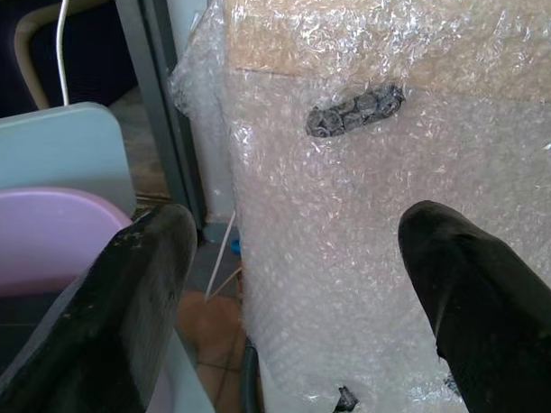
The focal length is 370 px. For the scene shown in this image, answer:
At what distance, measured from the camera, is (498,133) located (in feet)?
0.607

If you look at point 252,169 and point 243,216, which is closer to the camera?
point 252,169

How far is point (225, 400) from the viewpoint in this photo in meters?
0.842

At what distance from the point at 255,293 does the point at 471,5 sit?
0.269 meters

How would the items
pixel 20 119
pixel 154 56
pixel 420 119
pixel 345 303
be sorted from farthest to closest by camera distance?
pixel 154 56, pixel 20 119, pixel 345 303, pixel 420 119

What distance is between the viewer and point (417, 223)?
3.76 inches

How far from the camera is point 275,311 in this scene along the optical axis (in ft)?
1.105

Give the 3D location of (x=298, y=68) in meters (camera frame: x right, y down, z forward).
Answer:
(0.013, -0.076, 0.199)

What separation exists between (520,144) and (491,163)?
1.6 cm

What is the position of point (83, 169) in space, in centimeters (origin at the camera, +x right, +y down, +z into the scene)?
(-26.2, -5.1, 49.6)

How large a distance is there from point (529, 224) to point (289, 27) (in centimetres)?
17.2

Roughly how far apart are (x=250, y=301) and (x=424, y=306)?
0.924ft

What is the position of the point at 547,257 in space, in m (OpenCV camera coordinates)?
(0.159, 0.030, 0.212)

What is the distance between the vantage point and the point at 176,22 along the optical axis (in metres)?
0.767

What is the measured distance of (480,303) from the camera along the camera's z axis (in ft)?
0.216

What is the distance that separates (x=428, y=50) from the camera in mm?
175

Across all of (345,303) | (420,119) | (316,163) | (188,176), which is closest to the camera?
(420,119)

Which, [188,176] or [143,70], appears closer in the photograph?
[143,70]

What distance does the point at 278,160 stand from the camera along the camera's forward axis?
0.233m

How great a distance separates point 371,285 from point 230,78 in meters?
0.172

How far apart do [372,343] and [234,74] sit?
0.227 metres

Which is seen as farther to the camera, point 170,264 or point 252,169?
point 252,169

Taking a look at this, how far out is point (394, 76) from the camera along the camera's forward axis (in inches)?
7.32
